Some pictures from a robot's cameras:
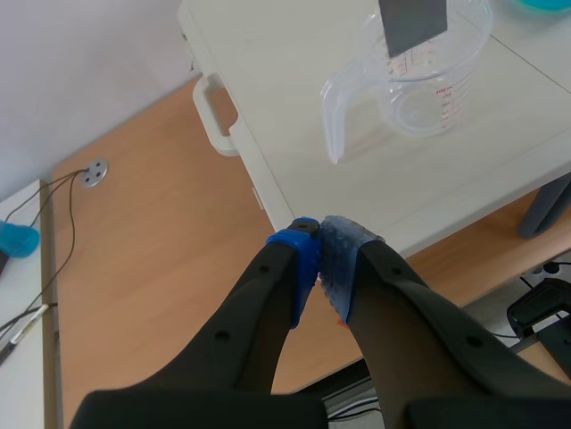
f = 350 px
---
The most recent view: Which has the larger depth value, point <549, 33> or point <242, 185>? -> point <242, 185>
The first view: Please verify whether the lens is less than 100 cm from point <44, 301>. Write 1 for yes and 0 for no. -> 1
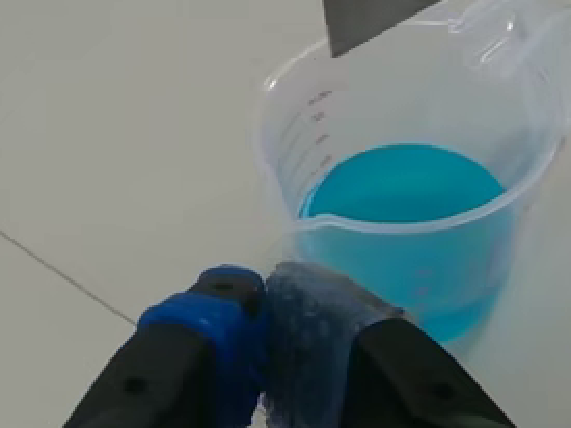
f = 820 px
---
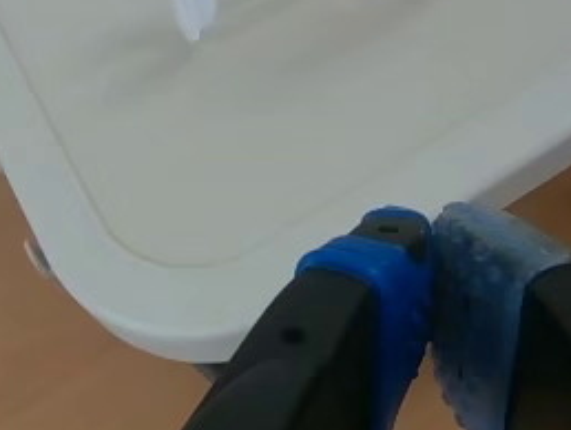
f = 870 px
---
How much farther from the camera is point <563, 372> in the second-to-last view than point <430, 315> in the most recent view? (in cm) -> 16.5 cm
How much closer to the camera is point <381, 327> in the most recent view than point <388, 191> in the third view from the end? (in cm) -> 19.7 cm
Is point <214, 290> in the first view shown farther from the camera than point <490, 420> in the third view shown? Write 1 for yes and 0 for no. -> 1
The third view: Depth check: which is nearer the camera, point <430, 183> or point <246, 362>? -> point <246, 362>
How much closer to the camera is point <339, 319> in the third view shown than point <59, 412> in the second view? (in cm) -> 21.0 cm
